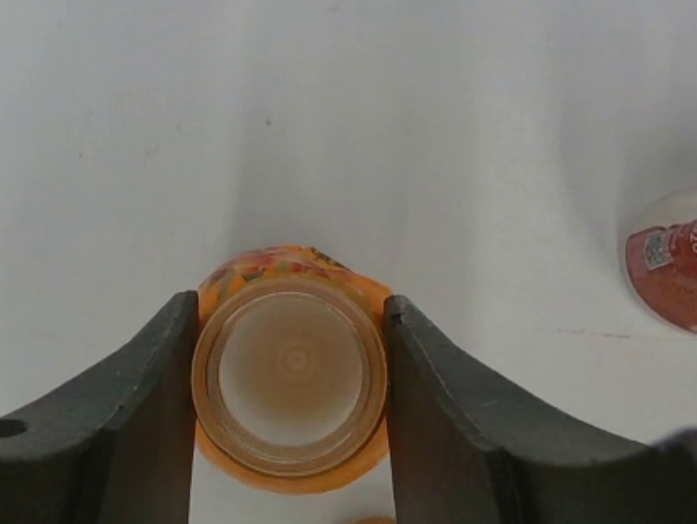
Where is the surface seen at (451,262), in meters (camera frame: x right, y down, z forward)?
(0.039, 0.000, 0.255)

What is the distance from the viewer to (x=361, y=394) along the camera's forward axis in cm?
13.3

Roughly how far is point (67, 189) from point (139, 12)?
8.2 centimetres

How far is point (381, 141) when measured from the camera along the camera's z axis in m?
0.263

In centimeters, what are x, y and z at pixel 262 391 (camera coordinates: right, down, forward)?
(-1.7, 2.6, 13.2)

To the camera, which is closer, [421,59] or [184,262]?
[184,262]

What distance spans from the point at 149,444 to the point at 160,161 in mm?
184

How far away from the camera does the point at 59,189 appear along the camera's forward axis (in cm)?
25.0

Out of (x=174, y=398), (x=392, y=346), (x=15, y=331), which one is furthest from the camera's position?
(x=15, y=331)

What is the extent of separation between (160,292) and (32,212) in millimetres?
62

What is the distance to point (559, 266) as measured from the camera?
25.8 cm

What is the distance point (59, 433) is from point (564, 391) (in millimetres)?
211

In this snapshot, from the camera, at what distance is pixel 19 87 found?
0.843 ft

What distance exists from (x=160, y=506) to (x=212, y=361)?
3.6cm

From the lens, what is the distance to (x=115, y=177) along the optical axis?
25.3 centimetres

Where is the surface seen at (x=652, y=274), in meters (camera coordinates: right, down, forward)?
(0.105, 0.004, 0.233)

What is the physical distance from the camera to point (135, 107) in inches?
10.19

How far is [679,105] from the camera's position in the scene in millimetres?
274

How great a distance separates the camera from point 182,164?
25.5 cm

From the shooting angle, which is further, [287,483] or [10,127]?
[10,127]

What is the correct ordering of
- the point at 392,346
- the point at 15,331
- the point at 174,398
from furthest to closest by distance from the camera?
the point at 15,331 > the point at 392,346 > the point at 174,398

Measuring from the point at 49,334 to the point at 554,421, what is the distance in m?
0.210

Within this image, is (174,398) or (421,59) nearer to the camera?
(174,398)
